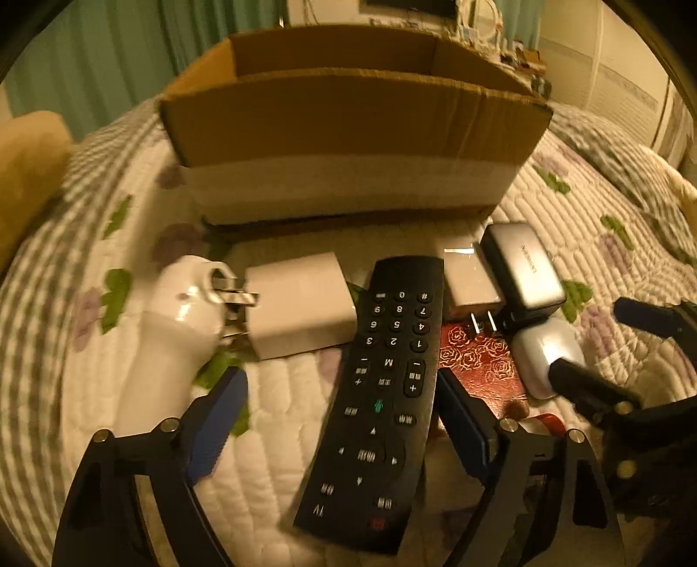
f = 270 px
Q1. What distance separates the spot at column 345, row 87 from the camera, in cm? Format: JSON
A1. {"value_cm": 8.3}

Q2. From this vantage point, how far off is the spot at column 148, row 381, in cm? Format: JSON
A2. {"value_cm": 9.1}

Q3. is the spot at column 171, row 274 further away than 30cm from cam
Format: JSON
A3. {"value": false}

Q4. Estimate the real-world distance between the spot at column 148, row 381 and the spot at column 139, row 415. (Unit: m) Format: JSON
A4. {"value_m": 0.016}

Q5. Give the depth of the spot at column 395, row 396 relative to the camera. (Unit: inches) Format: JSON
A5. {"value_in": 3.9}

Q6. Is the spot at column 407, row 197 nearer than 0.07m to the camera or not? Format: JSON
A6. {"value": false}

